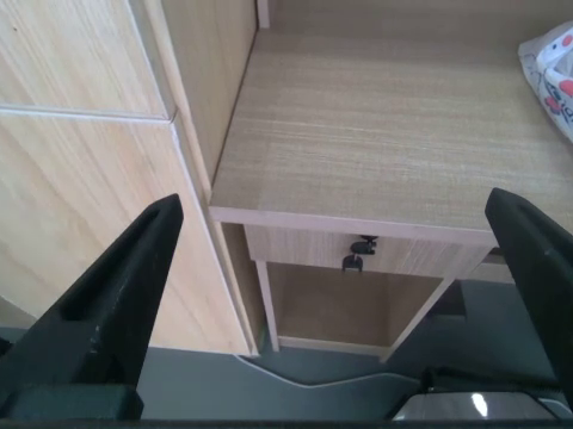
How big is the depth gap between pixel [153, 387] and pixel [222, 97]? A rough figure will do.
22 in
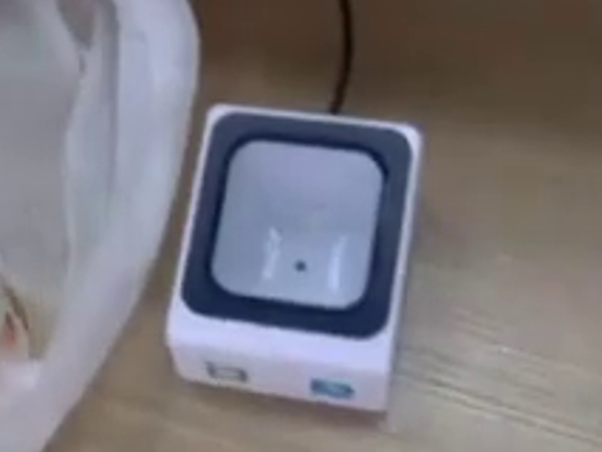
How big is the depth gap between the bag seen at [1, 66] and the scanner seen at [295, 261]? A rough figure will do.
4 in
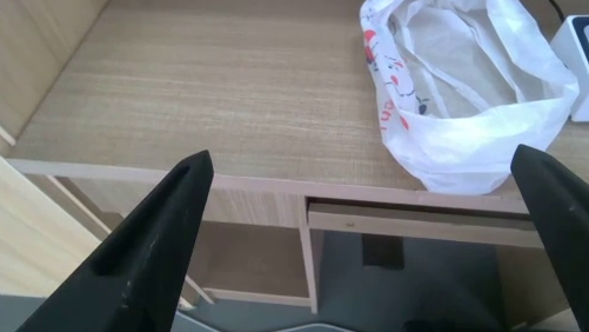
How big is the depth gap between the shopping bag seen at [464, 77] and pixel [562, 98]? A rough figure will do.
5 in
